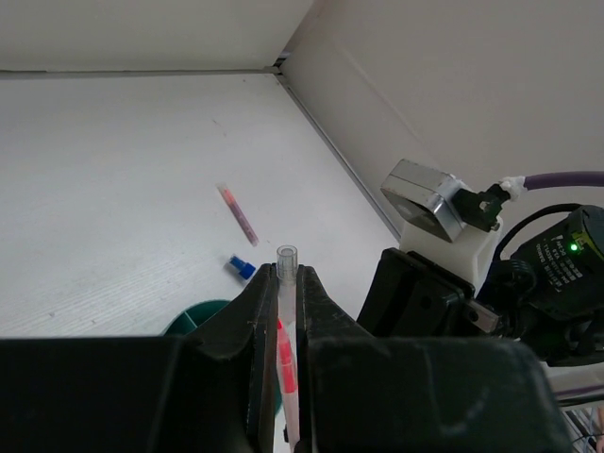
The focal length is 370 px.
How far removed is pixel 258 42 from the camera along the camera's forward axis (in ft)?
2.642

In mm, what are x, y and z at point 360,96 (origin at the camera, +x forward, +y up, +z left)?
(874, 321, -133)

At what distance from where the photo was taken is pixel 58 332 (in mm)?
394

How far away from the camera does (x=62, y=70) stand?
56.9 centimetres

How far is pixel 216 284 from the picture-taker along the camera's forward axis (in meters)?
0.530

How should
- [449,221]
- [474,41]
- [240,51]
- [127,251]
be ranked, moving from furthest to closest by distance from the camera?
[240,51] → [474,41] → [127,251] → [449,221]

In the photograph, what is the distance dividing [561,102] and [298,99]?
0.551 meters

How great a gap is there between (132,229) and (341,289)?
1.176ft

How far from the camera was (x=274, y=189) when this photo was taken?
2.290 feet

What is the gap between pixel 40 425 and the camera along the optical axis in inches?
1.16

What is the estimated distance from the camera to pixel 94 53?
579 millimetres

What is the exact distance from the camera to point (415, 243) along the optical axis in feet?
0.762

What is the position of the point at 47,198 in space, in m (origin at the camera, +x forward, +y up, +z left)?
(0.456, 0.042, 0.321)

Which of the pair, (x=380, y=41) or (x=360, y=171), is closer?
(x=380, y=41)

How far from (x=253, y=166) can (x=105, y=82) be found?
27.8 cm

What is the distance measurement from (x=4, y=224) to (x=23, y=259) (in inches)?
1.89

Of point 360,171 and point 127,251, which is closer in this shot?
point 127,251
